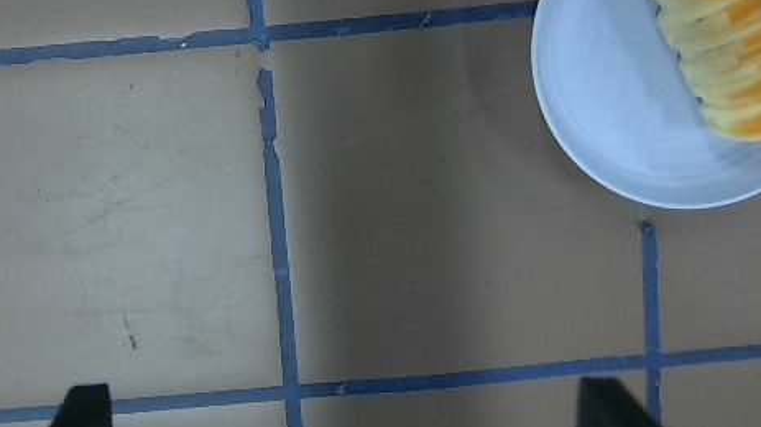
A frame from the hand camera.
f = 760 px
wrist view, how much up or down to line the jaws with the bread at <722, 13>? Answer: up by 0.090 m
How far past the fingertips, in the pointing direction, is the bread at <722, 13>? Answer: approximately 0.284 m
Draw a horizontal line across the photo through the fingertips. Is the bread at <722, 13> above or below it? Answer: above
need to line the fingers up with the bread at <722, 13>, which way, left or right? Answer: right
